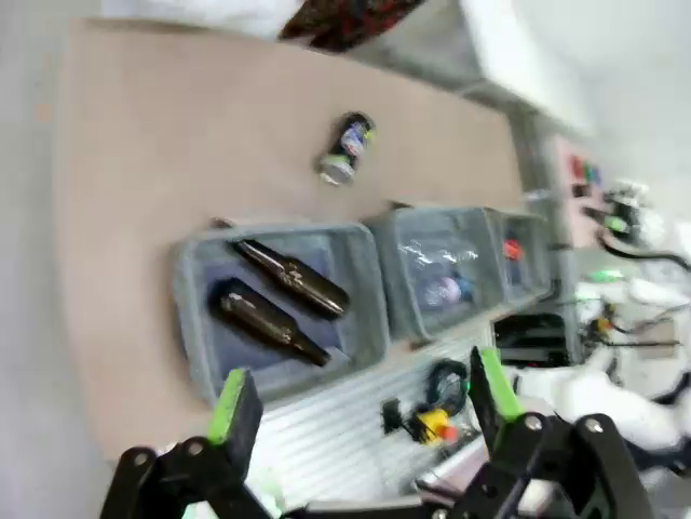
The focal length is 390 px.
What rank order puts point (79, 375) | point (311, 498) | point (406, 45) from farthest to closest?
point (406, 45)
point (311, 498)
point (79, 375)

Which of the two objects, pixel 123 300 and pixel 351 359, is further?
pixel 351 359

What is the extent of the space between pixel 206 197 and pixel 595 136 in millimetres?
3477

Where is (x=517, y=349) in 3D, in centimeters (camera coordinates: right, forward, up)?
(105.8, 223.9, -52.5)

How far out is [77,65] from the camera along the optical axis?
1.269 feet

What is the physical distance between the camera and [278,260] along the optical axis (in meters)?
0.54

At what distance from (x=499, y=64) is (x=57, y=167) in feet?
4.51

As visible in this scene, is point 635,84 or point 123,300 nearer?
point 123,300

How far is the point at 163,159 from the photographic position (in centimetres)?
47.4

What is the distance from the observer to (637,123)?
2508mm

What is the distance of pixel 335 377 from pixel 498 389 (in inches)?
18.55

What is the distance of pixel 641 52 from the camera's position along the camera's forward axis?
2108 millimetres

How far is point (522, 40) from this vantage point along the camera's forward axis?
143.8cm

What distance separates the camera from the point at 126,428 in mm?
413

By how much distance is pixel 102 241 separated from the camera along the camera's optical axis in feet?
1.37

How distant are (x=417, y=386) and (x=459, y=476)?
11.67 inches

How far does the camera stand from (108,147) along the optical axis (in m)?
0.42

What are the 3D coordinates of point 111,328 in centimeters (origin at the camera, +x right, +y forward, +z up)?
(-28.9, 41.7, -7.7)

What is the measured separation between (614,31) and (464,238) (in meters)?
2.55

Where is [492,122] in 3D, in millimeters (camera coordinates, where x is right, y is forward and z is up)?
(444, 1085, 434)

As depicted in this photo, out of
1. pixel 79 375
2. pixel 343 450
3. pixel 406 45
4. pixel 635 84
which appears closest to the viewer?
pixel 79 375

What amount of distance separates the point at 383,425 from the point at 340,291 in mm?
452

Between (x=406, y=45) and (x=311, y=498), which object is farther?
(x=406, y=45)
